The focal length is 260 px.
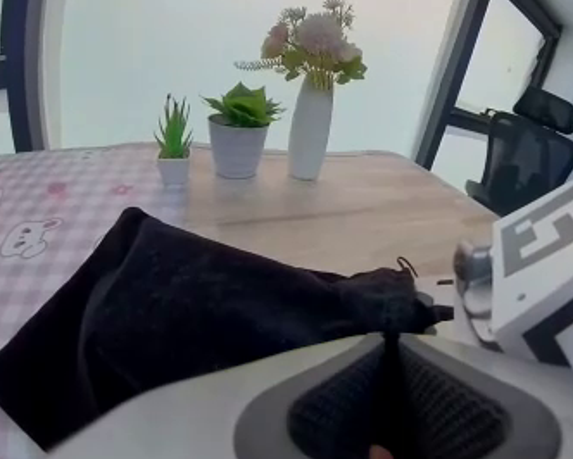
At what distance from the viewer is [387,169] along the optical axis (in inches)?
25.17

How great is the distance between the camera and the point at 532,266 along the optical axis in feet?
0.202

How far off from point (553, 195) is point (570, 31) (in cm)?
220.9

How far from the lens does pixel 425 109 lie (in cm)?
110.3

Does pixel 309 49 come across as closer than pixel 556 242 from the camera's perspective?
No

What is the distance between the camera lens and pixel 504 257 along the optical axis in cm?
8.2

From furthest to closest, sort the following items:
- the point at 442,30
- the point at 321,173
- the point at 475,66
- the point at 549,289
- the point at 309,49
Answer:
the point at 475,66 → the point at 442,30 → the point at 321,173 → the point at 309,49 → the point at 549,289

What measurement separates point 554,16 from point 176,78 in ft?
7.160

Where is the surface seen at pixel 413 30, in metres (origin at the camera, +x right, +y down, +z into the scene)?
(0.490, -0.898, 0.868)

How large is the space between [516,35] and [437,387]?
189.8 cm

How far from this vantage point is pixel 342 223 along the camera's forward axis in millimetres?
403

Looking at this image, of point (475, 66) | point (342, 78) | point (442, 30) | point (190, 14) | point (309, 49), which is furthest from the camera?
point (475, 66)

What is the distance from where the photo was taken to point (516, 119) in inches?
33.46

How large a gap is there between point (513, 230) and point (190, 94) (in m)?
1.039

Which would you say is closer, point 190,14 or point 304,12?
point 304,12

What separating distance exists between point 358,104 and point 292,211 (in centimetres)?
86.2

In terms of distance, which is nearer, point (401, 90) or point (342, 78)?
point (342, 78)

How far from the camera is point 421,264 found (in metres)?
0.328

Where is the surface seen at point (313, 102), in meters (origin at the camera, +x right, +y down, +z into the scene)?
(0.037, -0.225, 0.439)

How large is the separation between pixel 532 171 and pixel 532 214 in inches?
53.27

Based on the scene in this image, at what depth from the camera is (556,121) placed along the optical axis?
73.0 cm

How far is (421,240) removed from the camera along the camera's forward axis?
375 millimetres

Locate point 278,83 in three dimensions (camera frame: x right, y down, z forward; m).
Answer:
(-0.058, -0.544, 0.934)
